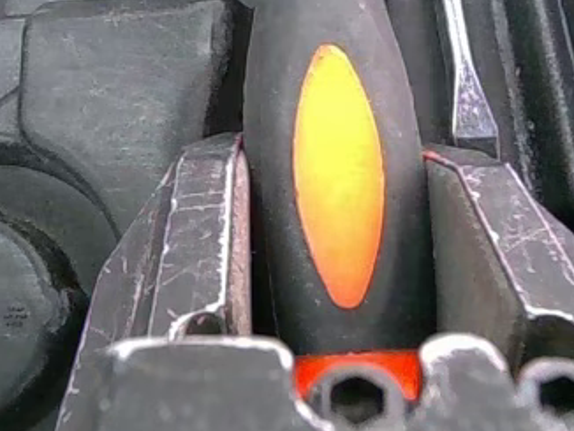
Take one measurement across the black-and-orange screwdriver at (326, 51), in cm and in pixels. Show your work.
True size ≈ 2.0 cm
Edges: (248, 64), (396, 41)
Size in the image = √((396 - 248)² + (64 - 41)²) = 150 px
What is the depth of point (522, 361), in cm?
6.1
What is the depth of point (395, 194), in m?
0.084
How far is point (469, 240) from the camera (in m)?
0.074
